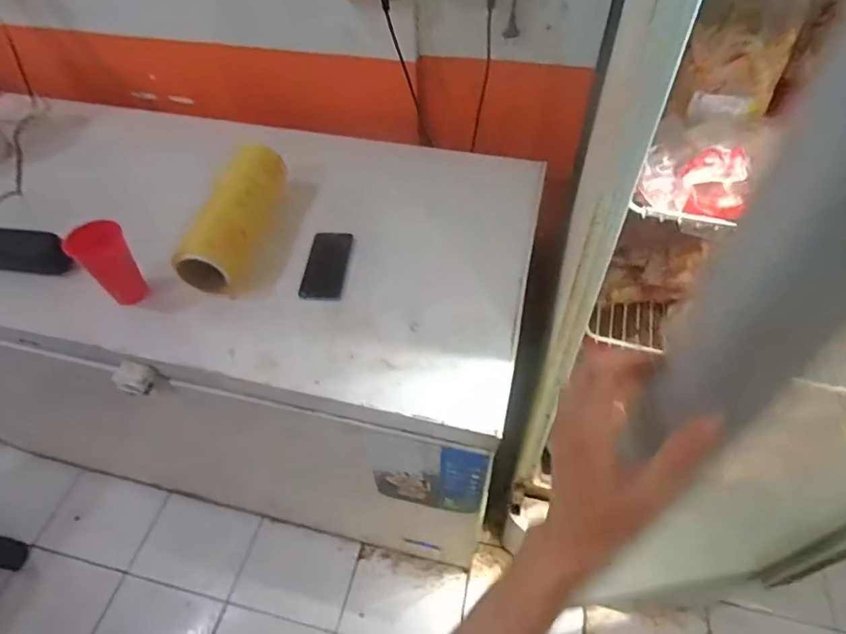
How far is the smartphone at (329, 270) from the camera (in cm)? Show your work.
Opposite edges: (333, 232), (318, 300)
True size across the view ≈ 12.6 cm
Size in the image = √((333 − 318)² + (300 − 232)²) = 70 px
Focal length ≈ 520 px
Depth = focal length × true size ÷ size in the image = 520 × 12.6 ÷ 70 = 93.6 cm
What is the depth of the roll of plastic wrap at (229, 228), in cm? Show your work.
Opposite edges: (268, 146), (197, 289)
True size across the view ≈ 28.1 cm
Size in the image = √((268 − 197)² + (289 − 146)²) = 160 px
Depth = focal length × true size ÷ size in the image = 520 × 28.1 ÷ 160 = 91.3 cm
